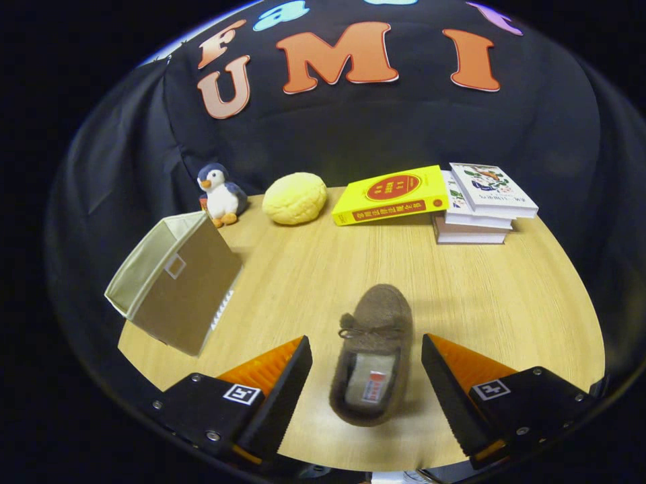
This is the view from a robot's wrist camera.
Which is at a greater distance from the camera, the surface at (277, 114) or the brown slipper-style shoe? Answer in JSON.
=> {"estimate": "surface at (277, 114)"}
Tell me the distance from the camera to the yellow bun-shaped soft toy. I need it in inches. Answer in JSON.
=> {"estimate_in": 20.1}
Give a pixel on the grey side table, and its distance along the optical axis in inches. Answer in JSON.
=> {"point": null, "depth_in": null}
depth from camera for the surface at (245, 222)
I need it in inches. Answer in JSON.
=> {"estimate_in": 25.6}
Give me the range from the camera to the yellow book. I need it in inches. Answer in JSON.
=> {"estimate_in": 18.1}
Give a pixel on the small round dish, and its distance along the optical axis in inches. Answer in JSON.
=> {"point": null, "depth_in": null}
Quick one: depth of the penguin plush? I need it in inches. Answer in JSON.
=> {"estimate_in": 24.6}
